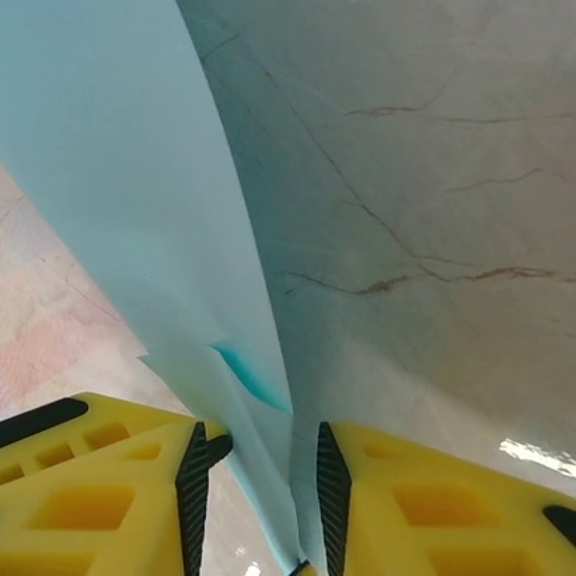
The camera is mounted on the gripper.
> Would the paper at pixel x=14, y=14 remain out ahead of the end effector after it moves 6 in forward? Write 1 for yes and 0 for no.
0
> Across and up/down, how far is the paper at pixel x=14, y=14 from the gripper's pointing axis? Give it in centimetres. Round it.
It's 6 cm left and 6 cm up.
